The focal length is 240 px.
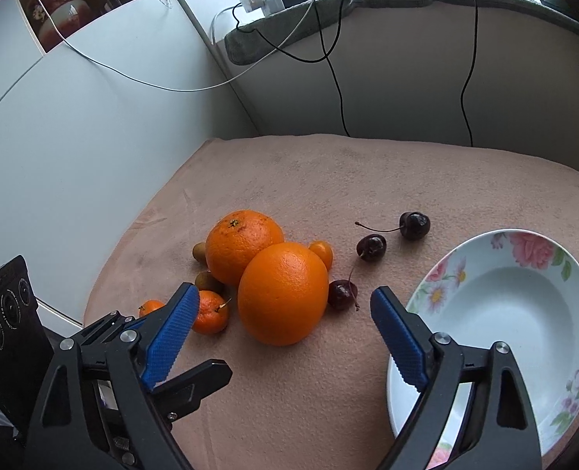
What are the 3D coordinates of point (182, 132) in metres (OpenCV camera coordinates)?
(-0.224, -0.214, 0.434)

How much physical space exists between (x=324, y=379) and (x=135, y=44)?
58.0 cm

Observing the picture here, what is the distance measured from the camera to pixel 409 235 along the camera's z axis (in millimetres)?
181

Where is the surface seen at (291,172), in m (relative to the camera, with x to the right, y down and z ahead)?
(0.003, -0.081, 0.302)

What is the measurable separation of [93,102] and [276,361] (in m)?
0.47

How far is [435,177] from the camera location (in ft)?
0.70

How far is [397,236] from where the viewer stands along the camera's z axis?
198mm

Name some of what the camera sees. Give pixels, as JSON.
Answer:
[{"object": "floral bowl", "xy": [507, 308]}, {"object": "white wall", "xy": [66, 152]}, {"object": "kumquat", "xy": [322, 251]}]

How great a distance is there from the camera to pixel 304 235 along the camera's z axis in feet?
0.78

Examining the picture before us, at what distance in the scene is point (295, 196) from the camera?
27.5 cm

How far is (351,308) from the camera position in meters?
0.18

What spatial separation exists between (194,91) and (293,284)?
19.18 inches

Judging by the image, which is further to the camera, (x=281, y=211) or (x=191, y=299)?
(x=281, y=211)

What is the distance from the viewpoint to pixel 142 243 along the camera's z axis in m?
0.35

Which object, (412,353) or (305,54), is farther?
(305,54)

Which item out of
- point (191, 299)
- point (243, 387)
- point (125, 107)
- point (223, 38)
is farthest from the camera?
point (223, 38)

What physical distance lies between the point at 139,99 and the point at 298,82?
31.4 centimetres

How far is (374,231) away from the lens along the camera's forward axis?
21.0cm
